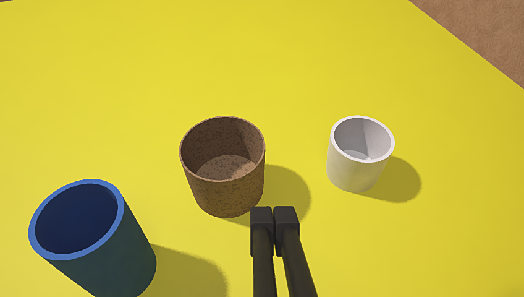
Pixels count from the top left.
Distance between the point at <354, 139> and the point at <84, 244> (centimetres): 23
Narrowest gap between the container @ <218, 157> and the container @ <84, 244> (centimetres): 4
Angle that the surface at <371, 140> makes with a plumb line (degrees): 3
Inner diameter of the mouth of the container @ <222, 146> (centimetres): 6
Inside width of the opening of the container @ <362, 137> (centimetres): 4
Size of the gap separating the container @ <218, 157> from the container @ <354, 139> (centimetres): 5
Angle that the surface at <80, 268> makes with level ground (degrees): 90
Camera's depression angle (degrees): 50
